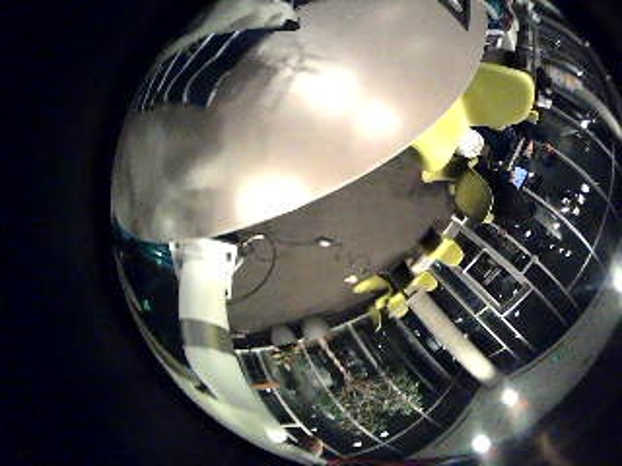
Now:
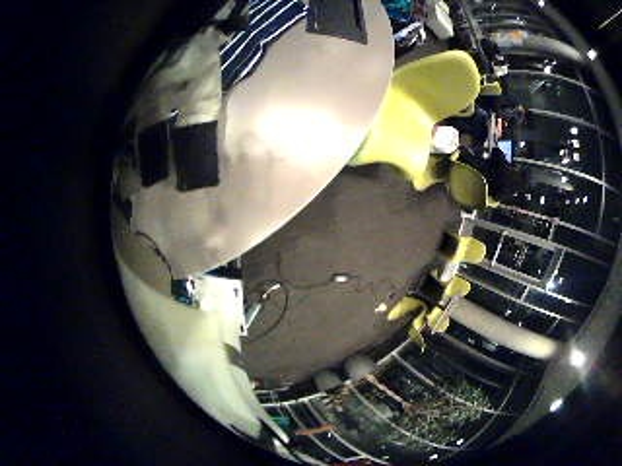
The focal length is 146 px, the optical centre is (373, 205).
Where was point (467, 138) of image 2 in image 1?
[487, 150]
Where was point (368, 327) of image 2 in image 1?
[334, 293]
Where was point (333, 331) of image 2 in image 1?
[302, 290]
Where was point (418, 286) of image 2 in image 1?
[390, 269]
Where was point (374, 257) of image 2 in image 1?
[361, 231]
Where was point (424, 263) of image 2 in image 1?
[403, 249]
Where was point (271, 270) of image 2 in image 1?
hidden
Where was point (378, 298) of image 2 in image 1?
[351, 269]
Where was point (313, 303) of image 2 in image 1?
[291, 260]
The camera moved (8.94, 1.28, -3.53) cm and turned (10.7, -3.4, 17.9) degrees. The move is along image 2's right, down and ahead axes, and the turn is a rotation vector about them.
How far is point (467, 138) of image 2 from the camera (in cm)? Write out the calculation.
Match in image 1: (487, 150)
Lens distortion: too large to triangulate
Depth by eye ≈ 187.8 cm
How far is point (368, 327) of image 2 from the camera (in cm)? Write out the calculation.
Match in image 1: (334, 293)
Lens distortion: too large to triangulate
Depth by eye ≈ 177.0 cm
